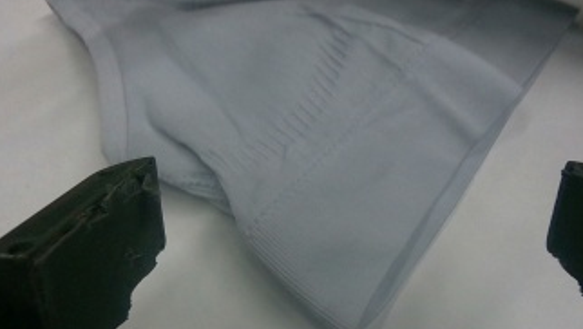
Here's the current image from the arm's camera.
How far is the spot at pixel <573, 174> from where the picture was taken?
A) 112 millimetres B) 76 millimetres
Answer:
B
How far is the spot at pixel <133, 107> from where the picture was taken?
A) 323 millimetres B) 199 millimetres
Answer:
B
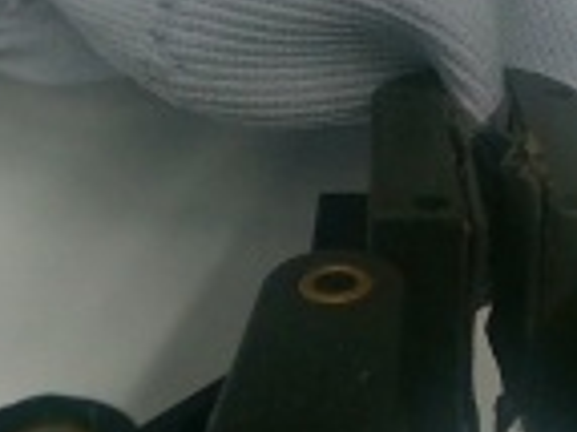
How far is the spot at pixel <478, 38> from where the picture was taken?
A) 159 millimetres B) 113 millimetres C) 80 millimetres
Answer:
B
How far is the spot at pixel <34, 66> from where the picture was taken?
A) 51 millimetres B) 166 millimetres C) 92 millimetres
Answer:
B
